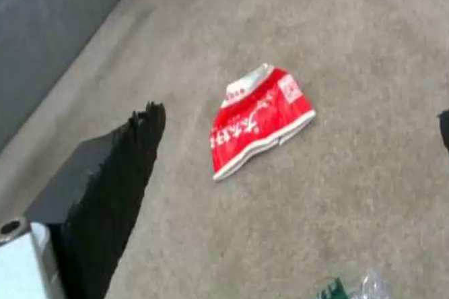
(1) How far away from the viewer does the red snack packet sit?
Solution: 51.3 centimetres.
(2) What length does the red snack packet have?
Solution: 15.2 centimetres.
